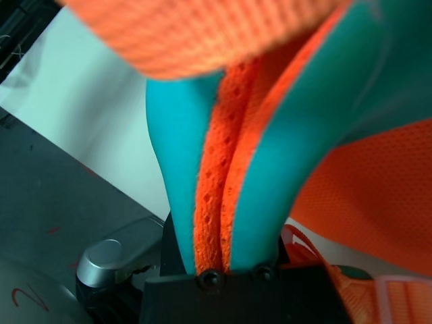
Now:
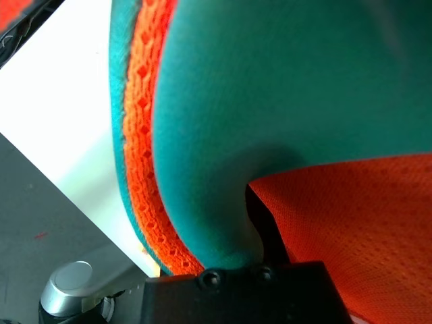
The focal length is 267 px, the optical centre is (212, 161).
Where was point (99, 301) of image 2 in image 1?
[130, 273]
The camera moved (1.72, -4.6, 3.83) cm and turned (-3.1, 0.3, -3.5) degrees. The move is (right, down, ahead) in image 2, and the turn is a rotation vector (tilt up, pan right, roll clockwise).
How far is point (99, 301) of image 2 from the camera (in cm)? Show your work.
Match in image 1: (130, 273)
Lens distortion: small
Without the rotation = (130, 273) rotated by (3.1, -0.3, 3.5) degrees = (124, 251)
Disparity in y = 251 - 301 = -50 px
Pixels from centre = 251 - 161 = 90 px
Depth = (focal length * move down - pixels from centre * move ahead) / disparity = (267 * (-4.6) - 90 * 3.83) / (-50) = (-1228.2 - 344.7) / (-50) = -1572.9 / (-50) = 31.5 cm
